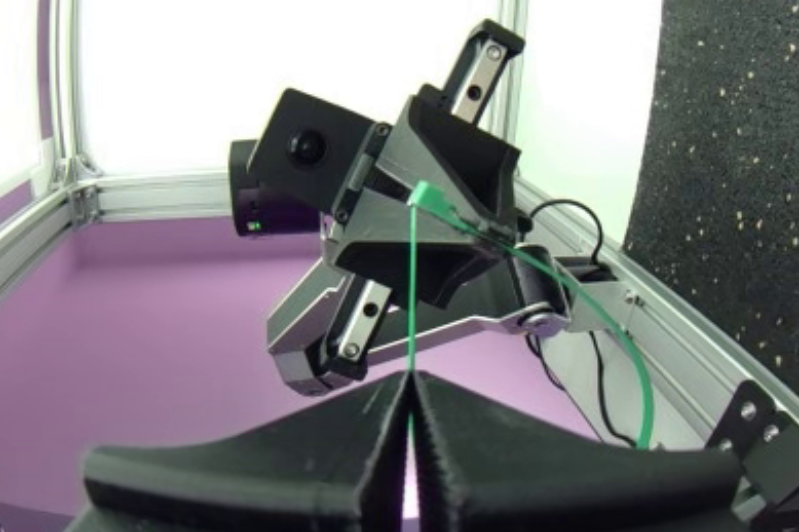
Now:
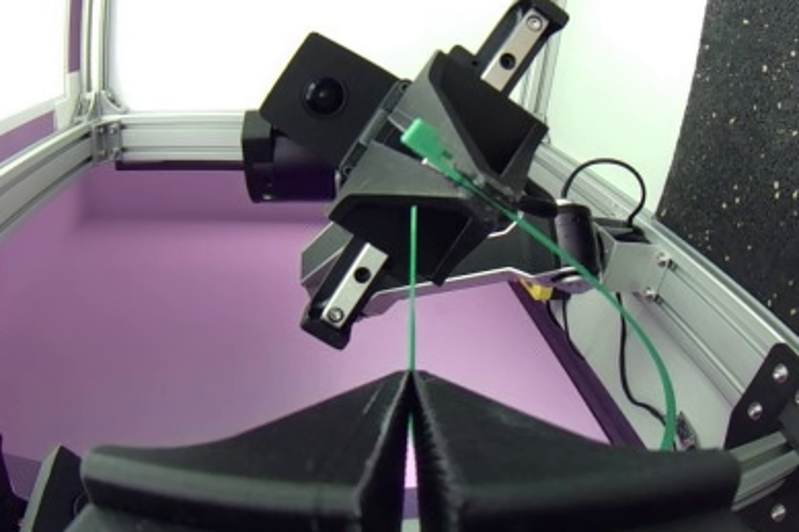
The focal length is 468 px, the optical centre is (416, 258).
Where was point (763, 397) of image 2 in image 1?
[732, 434]
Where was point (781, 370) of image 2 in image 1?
[749, 408]
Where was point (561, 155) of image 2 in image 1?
[530, 188]
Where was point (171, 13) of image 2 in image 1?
[136, 74]
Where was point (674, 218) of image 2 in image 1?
[640, 252]
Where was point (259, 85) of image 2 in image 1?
[227, 141]
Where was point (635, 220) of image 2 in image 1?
[600, 257]
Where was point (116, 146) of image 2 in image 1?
[93, 210]
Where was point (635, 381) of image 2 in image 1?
[616, 412]
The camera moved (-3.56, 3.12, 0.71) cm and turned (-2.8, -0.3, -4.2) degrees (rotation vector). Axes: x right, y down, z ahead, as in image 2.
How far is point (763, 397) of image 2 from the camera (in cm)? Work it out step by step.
In image 1: (732, 434)
Lens distortion: too large to triangulate
Depth: about 28.1 cm
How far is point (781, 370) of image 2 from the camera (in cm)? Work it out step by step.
In image 1: (749, 408)
Lens distortion: too large to triangulate
Depth: about 26.5 cm
